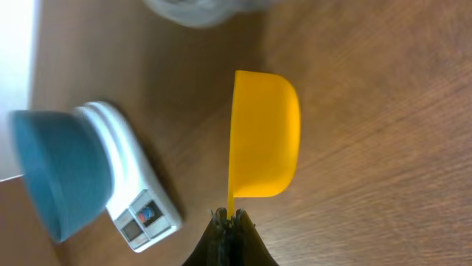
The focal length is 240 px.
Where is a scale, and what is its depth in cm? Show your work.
Location: (144, 216)
Opposite edges: (83, 106), (159, 240)
Apparent size = √((159 − 83)² + (240 − 106)²) = 154 px
Actual size ≈ 20.4 cm
Depth = focal length × actual size ÷ apparent size = 240 × 20.4 ÷ 154 = 31.8 cm
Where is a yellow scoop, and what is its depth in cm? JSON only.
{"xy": [264, 142], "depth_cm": 8.5}
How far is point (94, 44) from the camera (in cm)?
34.6
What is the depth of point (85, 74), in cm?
38.5
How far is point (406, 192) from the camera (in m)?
0.141
